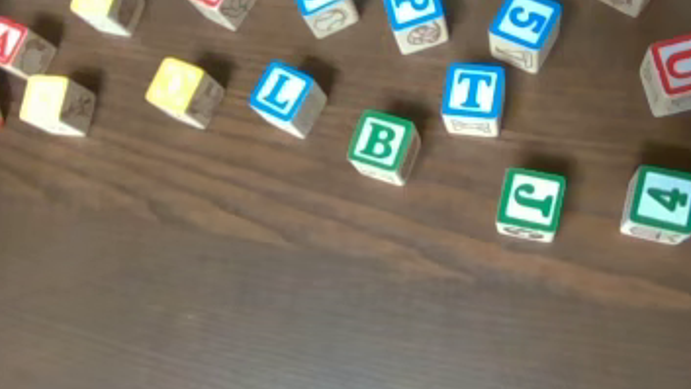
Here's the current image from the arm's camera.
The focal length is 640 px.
<question>Please verify whether the lens is less than 7 inches from the spot at (304, 311). Return a boolean.</question>
<answer>false</answer>
<question>Please verify whether the lens is less than 30 inches from the spot at (419, 149). Return a boolean.</question>
<answer>true</answer>
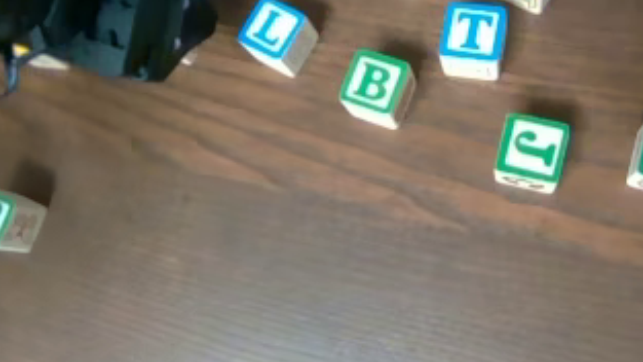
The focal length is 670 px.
<question>Please verify whether the lens is less than 30 inches from the spot at (31, 202). Return a boolean.</question>
<answer>true</answer>
<question>Please verify whether the lens is less than 20 inches from the spot at (469, 338). Return a boolean.</question>
<answer>true</answer>
